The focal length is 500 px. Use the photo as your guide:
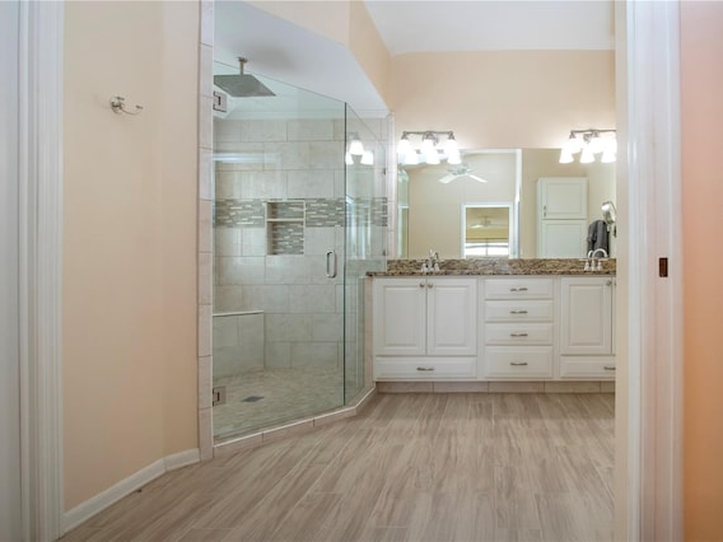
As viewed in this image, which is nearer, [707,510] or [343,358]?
[707,510]

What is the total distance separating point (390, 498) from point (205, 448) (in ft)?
2.96

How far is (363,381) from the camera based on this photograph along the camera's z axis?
11.5 ft

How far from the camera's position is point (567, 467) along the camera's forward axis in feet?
6.80

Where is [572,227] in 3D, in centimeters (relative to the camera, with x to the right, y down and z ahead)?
(167, -35, 390)

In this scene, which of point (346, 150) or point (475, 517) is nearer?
point (475, 517)

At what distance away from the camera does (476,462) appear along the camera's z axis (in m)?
2.16

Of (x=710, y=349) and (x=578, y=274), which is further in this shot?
(x=578, y=274)

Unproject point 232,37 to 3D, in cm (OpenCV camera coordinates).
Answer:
(-74, -134, 288)

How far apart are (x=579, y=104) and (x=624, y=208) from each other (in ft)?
10.3

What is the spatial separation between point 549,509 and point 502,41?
11.3ft

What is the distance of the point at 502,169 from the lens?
4.03 meters

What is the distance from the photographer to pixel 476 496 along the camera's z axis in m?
1.81

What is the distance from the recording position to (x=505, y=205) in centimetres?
398

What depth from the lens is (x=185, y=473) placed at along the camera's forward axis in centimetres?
207

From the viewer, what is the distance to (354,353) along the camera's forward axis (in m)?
3.40

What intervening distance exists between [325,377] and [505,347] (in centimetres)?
129

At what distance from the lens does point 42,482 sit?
154cm

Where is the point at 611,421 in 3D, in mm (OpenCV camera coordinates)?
(1422, 857, 2783)

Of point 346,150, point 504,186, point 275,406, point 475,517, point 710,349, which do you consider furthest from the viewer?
point 504,186

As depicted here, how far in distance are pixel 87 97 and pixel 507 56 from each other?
130 inches

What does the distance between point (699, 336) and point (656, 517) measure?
1.43 feet

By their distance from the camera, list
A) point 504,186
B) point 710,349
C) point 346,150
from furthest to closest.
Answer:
1. point 504,186
2. point 346,150
3. point 710,349
